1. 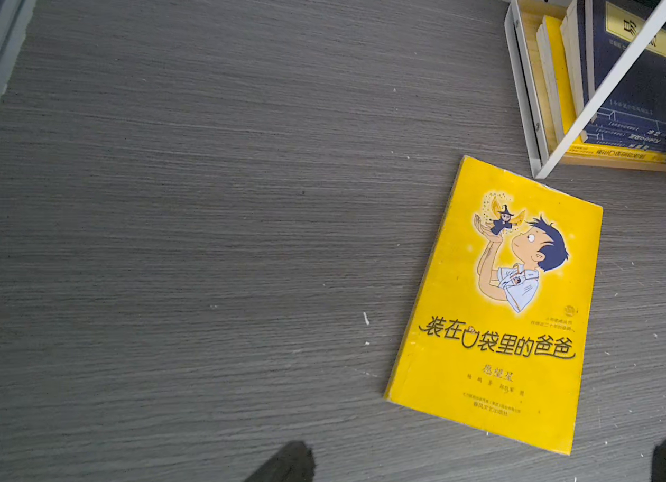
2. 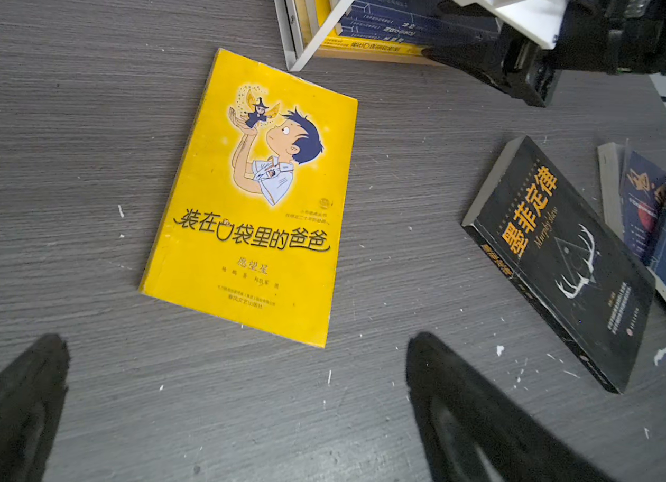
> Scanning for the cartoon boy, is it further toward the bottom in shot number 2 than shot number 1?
No
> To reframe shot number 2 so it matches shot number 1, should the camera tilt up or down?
Up
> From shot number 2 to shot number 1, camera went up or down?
Up
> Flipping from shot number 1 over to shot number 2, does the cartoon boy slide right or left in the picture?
Left
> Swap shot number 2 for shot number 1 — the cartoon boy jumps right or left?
Right
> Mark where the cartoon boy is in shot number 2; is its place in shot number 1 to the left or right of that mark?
Right
